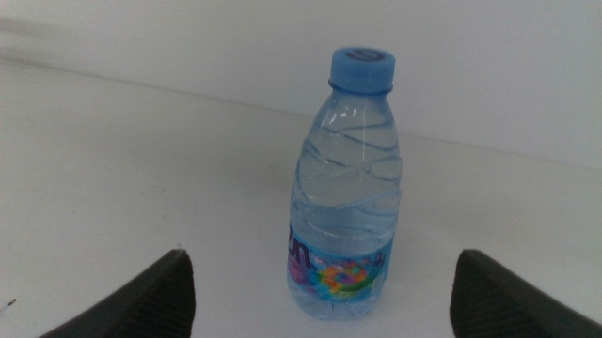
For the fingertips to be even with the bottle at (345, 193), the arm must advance ten centimetres.
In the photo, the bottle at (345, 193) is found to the right of the gripper.
